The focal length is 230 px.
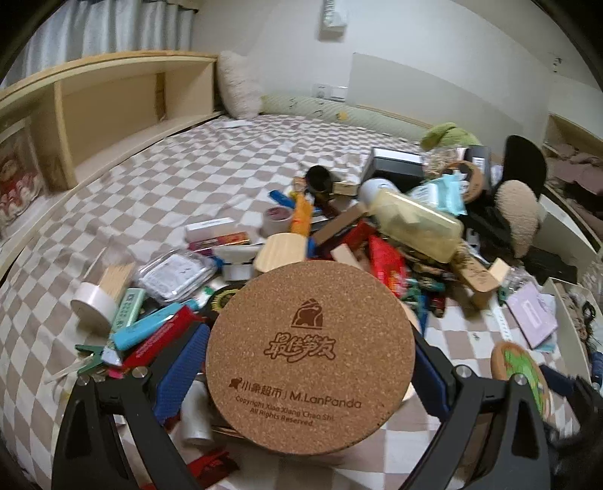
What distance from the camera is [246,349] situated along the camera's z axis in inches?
3.79

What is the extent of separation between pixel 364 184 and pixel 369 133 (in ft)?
2.309

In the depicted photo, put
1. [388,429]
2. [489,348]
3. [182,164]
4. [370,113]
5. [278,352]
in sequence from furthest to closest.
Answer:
[370,113] > [182,164] > [489,348] > [388,429] > [278,352]

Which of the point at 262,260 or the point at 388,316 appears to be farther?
the point at 262,260

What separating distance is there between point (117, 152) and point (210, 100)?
493 mm

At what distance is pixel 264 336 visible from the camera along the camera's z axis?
0.325ft

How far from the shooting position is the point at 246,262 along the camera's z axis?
0.748ft

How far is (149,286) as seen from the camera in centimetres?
19.3

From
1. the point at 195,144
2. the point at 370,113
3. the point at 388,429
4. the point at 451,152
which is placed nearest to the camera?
the point at 388,429

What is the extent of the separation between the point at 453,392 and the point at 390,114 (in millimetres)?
1271

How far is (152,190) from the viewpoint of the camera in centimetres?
34.4

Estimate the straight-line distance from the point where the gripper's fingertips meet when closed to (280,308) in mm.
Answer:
28

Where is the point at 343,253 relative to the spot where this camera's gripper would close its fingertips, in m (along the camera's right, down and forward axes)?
(0.047, -0.040, 0.110)

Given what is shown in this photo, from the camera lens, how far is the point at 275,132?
2.288 ft

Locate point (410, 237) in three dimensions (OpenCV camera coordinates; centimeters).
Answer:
(13.1, -2.5, 25.0)

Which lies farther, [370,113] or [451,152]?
[370,113]

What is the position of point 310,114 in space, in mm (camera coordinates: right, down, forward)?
(52, -668, 919)

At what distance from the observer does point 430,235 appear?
23.6 centimetres

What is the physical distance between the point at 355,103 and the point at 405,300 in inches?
44.64

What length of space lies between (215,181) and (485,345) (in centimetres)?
49.8

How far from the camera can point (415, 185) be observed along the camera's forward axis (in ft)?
1.135

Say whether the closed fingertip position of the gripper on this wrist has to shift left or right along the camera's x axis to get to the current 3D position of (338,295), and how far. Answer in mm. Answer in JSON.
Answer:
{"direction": "right", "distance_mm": 19}

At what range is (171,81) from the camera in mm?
663

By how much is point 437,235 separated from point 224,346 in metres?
0.246

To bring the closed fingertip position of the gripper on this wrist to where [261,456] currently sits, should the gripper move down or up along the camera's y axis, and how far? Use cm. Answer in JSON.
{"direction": "down", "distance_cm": 10.2}

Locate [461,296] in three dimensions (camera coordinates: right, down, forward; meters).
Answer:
(0.217, 0.050, 0.250)

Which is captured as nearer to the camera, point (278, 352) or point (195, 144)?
point (278, 352)
